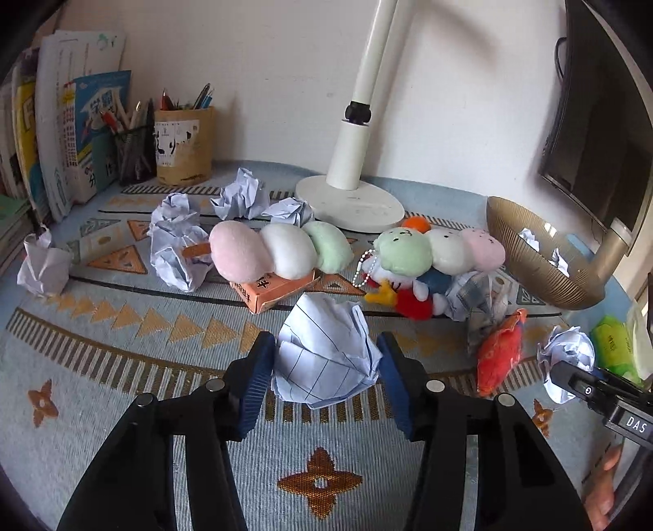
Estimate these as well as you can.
1. Depth reading at pixel column 446, row 381?
a) 11.0 centimeters b) 16.1 centimeters c) 23.6 centimeters d) 34.6 centimeters
b) 16.1 centimeters
2. Give me the direct distance from pixel column 392, row 386 to pixel column 167, row 179.
a) 39.1 centimeters b) 4.1 centimeters c) 18.5 centimeters d) 8.8 centimeters
a) 39.1 centimeters
3. How far is it from pixel column 446, row 381 over to pixel column 502, row 191?
a) 49.1 centimeters b) 84.7 centimeters
a) 49.1 centimeters
4. Tell me the distance from the viewpoint to pixel column 167, row 179.
a) 53.2 centimeters b) 10.5 centimeters c) 31.0 centimeters d) 18.1 centimeters
c) 31.0 centimeters
